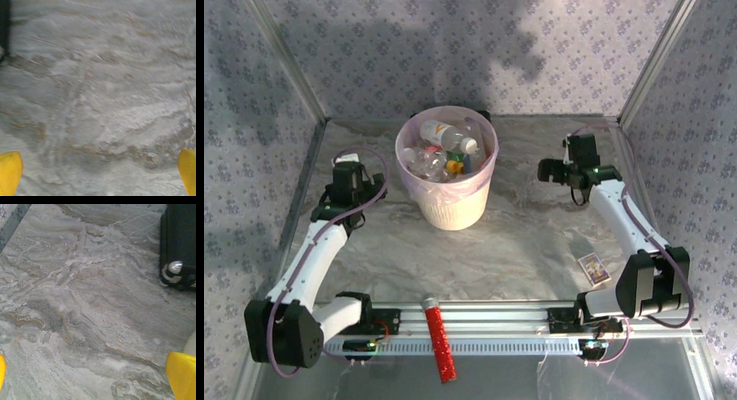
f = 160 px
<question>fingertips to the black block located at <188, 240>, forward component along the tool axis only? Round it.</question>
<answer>approx. 24 centimeters</answer>
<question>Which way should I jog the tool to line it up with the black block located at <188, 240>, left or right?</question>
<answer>right</answer>
